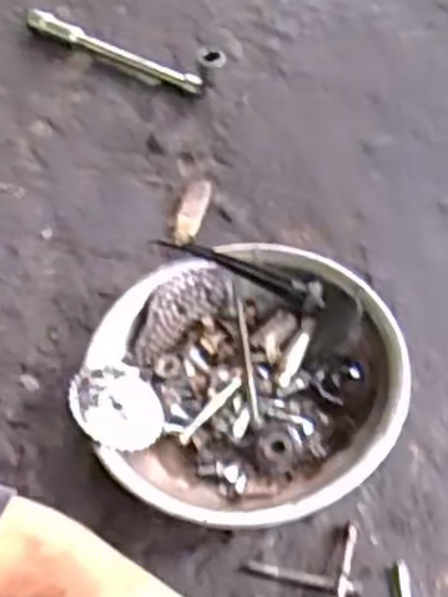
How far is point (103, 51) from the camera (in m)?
0.811
